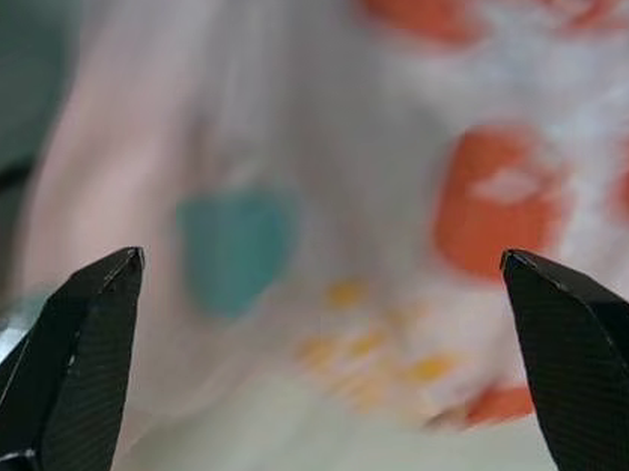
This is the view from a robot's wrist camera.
Input: Seen from the camera, which is farther off, the spot at x=497, y=175 or the spot at x=127, y=258?
Output: The spot at x=497, y=175.
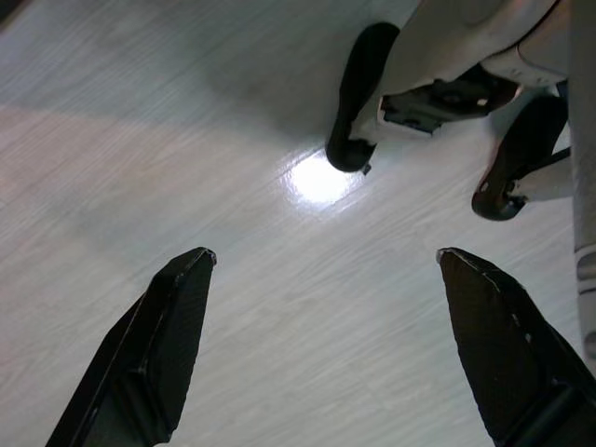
Input: Seen from the camera, which is farther off, the floor seen at x=141, y=140 or the spot at x=494, y=406?
Output: The floor seen at x=141, y=140.
